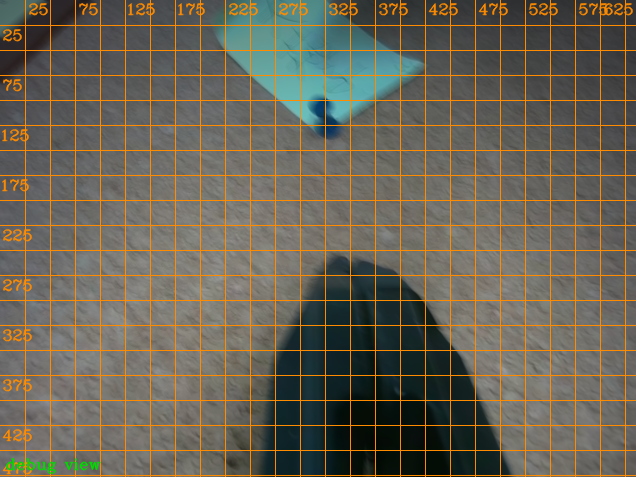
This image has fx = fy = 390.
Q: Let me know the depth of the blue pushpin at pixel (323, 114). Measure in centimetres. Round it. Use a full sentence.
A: The range from the camera to the blue pushpin at pixel (323, 114) is 12 cm.
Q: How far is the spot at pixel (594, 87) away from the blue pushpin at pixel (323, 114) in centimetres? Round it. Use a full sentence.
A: The distance of the spot at pixel (594, 87) from the blue pushpin at pixel (323, 114) is about 10 cm.
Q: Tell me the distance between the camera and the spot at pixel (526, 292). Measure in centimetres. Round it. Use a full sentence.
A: Looking through the camera, the spot at pixel (526, 292) is about 10 cm away.
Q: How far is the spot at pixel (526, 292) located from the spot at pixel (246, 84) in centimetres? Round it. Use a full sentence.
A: The actual distance between the spot at pixel (526, 292) and the spot at pixel (246, 84) is close to 12 cm.
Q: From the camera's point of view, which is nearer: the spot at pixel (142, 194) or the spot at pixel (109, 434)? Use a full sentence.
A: Of the spot at pixel (109, 434) and the spot at pixel (142, 194), the one nearer the lens is the spot at pixel (109, 434).
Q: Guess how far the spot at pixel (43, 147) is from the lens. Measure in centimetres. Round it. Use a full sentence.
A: The estimated depth of the spot at pixel (43, 147) from the camera is 13 cm.
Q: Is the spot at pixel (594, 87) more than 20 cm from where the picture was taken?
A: No.
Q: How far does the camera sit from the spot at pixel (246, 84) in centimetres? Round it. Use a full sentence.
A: Measured from the camera, the spot at pixel (246, 84) is 15 cm away.
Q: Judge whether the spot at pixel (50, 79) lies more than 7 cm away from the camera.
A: Yes.
